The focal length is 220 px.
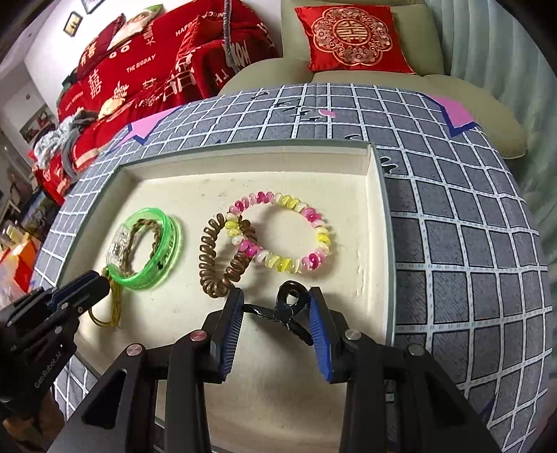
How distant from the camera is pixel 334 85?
29.9 cm

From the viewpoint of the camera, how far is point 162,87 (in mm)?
841

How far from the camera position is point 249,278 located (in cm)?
14.2

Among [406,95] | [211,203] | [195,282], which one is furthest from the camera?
[406,95]

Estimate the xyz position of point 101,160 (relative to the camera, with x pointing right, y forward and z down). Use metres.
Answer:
(-0.380, 0.342, -0.150)

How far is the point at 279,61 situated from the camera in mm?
612

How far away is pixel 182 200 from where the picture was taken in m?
0.199

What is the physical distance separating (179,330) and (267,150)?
0.513 feet

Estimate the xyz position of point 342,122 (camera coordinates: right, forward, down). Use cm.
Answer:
(7.5, 23.0, -12.4)

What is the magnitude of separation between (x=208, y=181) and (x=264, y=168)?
0.057 metres

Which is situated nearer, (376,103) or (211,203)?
(211,203)

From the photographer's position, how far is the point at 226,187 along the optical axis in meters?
0.195

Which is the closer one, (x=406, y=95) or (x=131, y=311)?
(x=131, y=311)

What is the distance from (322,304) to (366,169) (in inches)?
4.90

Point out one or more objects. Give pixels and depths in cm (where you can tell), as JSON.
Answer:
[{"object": "grey checked tablecloth", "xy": [457, 228], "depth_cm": 13.6}, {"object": "brown coil tie", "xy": [209, 256]}, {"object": "pink-and-yellow coil tie", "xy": [291, 228]}, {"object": "cream tray", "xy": [244, 153], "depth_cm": 18.5}, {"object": "braided brown band", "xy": [145, 224]}, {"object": "green bangle", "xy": [163, 246]}]

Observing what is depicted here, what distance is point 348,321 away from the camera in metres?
0.117

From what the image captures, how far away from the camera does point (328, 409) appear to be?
89 millimetres

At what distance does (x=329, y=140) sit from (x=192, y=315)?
166 millimetres
